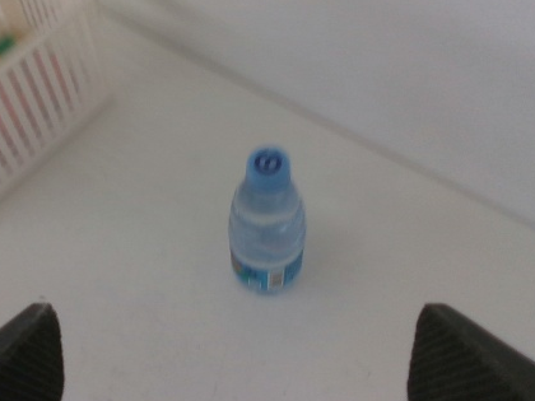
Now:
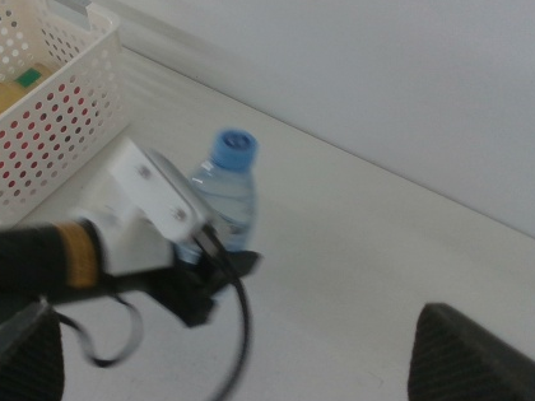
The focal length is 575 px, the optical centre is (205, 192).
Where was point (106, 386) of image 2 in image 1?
[86, 377]
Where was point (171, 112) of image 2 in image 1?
[156, 83]
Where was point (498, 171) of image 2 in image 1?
[500, 156]
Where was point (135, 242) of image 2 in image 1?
moved
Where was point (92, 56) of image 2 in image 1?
[71, 23]
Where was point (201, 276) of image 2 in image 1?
moved
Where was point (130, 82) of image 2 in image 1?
[113, 49]
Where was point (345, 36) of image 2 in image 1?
[345, 8]
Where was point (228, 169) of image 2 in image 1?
moved
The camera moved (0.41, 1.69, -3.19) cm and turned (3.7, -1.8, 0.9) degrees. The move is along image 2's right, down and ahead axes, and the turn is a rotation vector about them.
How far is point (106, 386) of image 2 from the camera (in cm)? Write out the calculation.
Same point in image 1: (86, 377)
Lens distortion: small
Without the rotation = (86, 377) rotated by (-3.7, 1.8, -0.9) degrees = (105, 419)
Shift in y = 419 - 386 = 33 px
Pixels from centre = 419 - 192 = 227 px
Depth = (focal length * move down - pixels from centre * move ahead) / shift = (575 * 1.69 - 227 * (-3.19)) / 33 = (971.75 - (-724.13)) / 33 = 1695.88 / 33 = 51.4 cm
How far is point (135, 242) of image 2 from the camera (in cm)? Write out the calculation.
Same point in image 1: it moved, so can't triangulate
Depth ~ 37.9 cm
